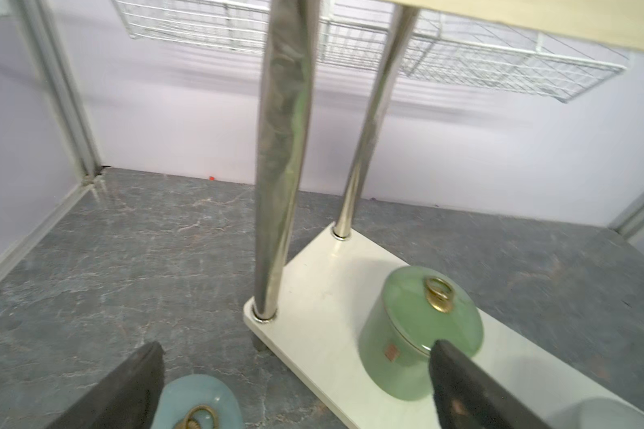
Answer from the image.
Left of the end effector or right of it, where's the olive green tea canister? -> Right.
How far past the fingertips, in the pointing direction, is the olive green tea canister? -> 0.078 m.
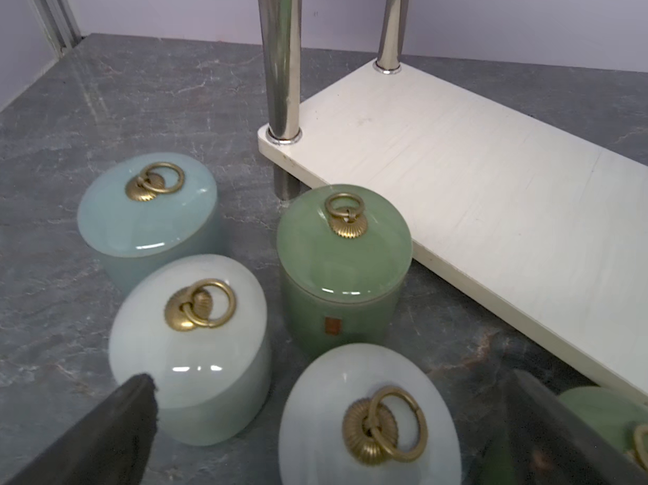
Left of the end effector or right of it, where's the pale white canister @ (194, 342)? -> Left.
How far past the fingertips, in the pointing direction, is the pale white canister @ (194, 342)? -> 0.051 m.
